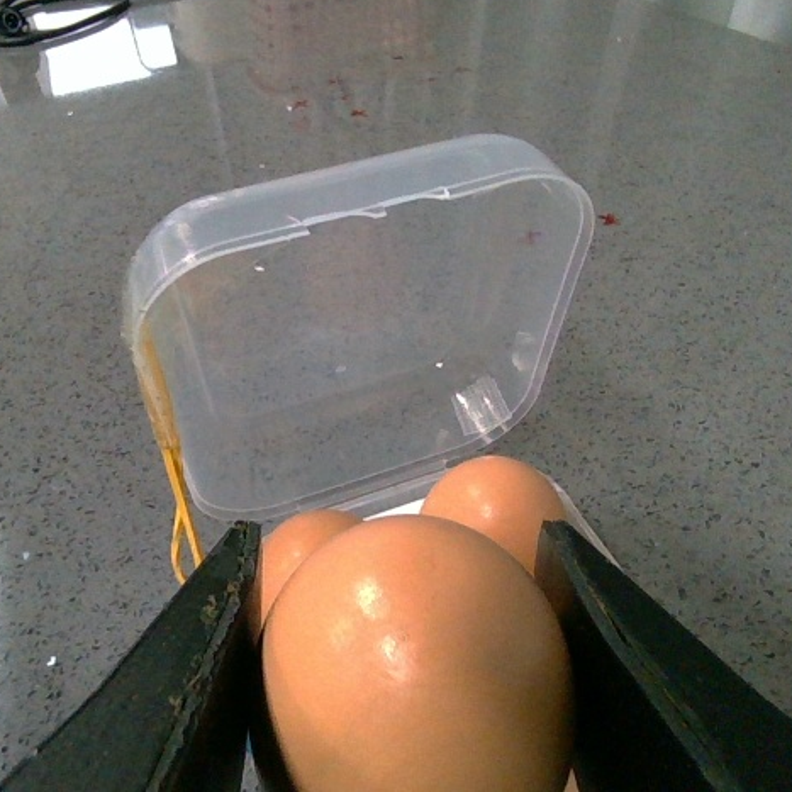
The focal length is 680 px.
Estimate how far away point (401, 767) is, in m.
0.070
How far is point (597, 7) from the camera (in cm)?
69.6
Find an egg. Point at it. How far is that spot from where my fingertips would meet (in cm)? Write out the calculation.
Where the fingertips would meet: pixel (383, 545), depth ≈ 10.0 cm
Egg: pixel (418, 663), depth ≈ 7.2 cm
Ahead = object depth - fingertip depth = 7.2 - 10.0 = -2.8 cm
Right of the fingertips ≈ 0.2 cm
Down from the fingertips ≈ 0.7 cm
Distance = sqrt(ahead^2 + right^2 + down^2) = sqrt((-2.8)^2 + 0.2^2 + 0.7^2) = 2.9 cm
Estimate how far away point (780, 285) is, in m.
0.323
